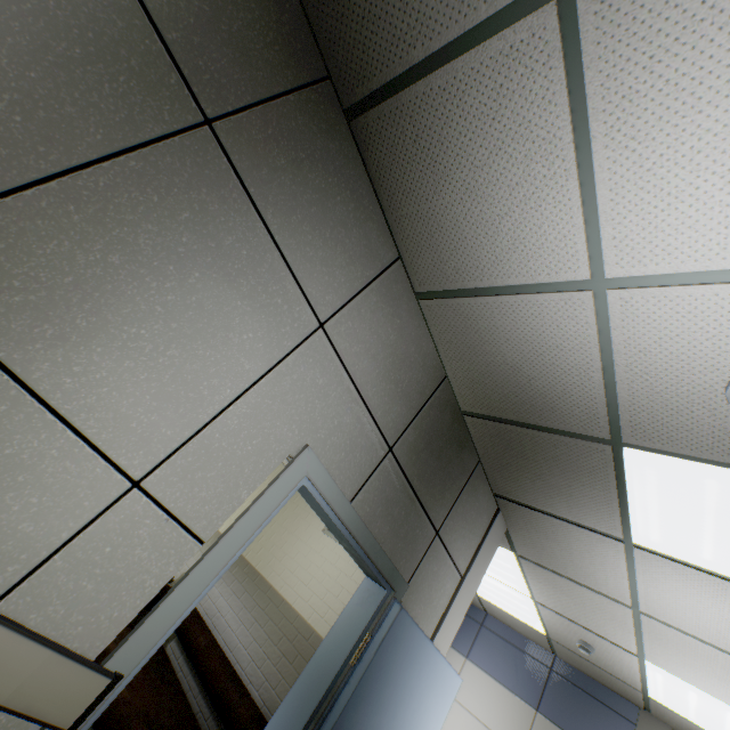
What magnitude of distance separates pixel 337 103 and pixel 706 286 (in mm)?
1739

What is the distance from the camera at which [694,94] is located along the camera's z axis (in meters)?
1.05

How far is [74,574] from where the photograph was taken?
1206 millimetres

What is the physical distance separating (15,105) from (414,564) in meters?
2.90

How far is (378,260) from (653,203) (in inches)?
47.4

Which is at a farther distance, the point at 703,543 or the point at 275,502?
the point at 703,543

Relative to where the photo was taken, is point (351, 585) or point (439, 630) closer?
point (439, 630)

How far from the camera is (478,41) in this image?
1287mm

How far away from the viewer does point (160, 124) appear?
1.26 m

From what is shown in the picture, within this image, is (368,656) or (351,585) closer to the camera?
(368,656)

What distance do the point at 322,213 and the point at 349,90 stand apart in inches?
21.9

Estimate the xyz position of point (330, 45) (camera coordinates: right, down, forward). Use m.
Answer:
(-0.15, -1.40, 1.60)

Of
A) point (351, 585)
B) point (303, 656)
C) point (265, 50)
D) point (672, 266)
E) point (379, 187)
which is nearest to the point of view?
point (672, 266)

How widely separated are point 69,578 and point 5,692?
304 mm

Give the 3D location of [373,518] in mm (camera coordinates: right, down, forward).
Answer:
(51, 921, 2191)

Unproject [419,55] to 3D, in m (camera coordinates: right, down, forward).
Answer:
(0.21, -1.20, 1.42)

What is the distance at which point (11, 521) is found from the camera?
42.9 inches

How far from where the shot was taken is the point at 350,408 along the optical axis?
1989 mm

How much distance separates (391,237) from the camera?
2.09 meters

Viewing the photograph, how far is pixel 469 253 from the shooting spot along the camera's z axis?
183 centimetres

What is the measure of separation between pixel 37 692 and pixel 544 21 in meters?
2.61

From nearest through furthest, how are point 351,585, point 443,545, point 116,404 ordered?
point 116,404, point 443,545, point 351,585

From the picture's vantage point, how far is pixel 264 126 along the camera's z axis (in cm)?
152
